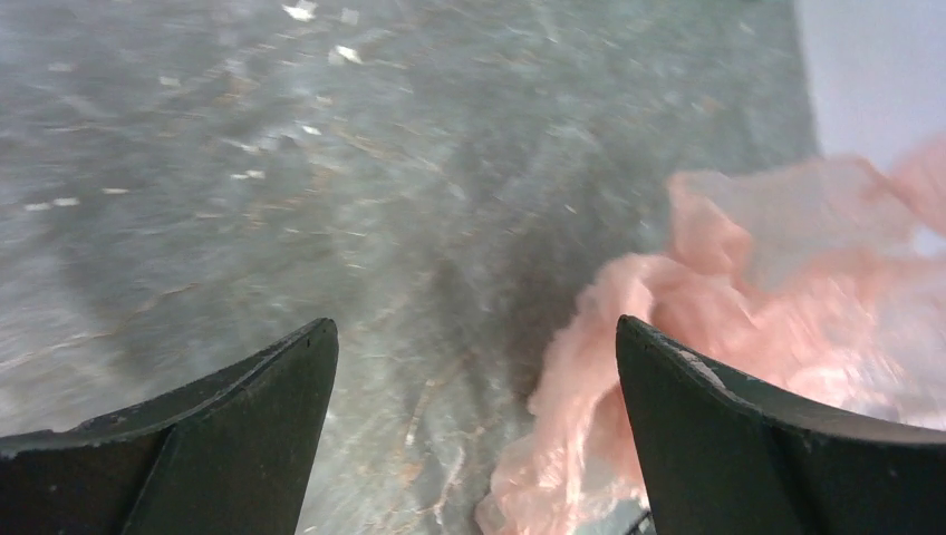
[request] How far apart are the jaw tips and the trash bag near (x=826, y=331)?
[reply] Approximately 13.5 centimetres
